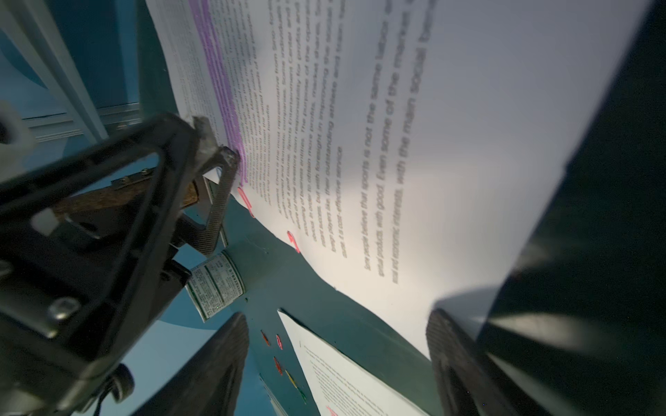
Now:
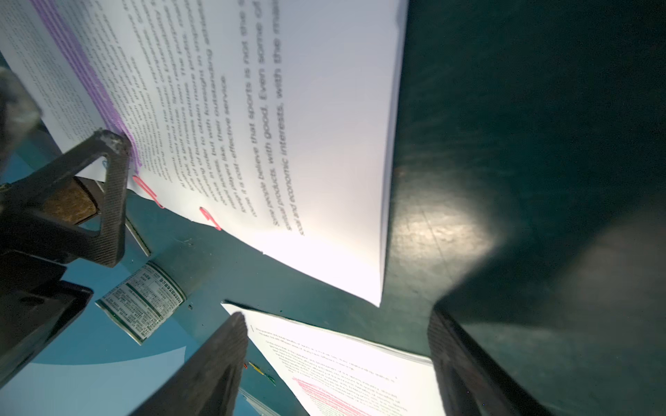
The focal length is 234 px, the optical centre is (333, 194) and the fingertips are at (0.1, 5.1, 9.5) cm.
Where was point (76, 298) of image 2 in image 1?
[181, 277]
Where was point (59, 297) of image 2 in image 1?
[173, 275]
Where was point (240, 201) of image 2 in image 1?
[334, 243]
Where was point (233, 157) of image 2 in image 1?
[338, 210]
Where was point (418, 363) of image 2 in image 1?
out of view
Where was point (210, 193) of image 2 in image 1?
[303, 227]
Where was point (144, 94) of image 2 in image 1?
[266, 132]
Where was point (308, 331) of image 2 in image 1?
[356, 371]
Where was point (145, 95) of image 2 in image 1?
[267, 133]
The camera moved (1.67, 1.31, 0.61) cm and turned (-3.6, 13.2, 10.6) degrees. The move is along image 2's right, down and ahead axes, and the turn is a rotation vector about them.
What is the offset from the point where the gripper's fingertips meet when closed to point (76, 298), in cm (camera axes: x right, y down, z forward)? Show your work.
Same point in image 1: (181, 277)
Lens distortion: small
With the camera's turn undone = (181, 277) rotated by (3.6, -13.2, -10.6) degrees = (117, 311)
Shift in x = 117 - 76 = 41 px
Pixels from centre = 117 - 333 = -216 px
Depth = (focal length * move right - pixels from centre * move ahead) / shift = (234 * 1.67 - (-216) * 0.61) / 41 = (390.78 - (-131.76)) / 41 = 522.54 / 41 = 12.7 cm
Right of the camera: about -14.0 cm
Down from the camera: about 5.4 cm
Offset = (right, down, depth) - fingertips = (-14.0, 5.4, 12.7) - (0.1, 5.1, 9.5) = (-14.1, 0.3, 3.2) cm
Between the fingers? no
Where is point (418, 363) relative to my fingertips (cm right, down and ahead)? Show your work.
Same point in image 1: out of view, so can't triangulate
Depth: about 11.6 cm
Right of the camera: about 4.2 cm
Down from the camera: about 7.8 cm
Offset = (right, down, depth) - fingertips = (4.2, 7.8, 11.6) - (0.1, 5.1, 9.5) = (4.1, 2.7, 2.1) cm
Between the fingers? no
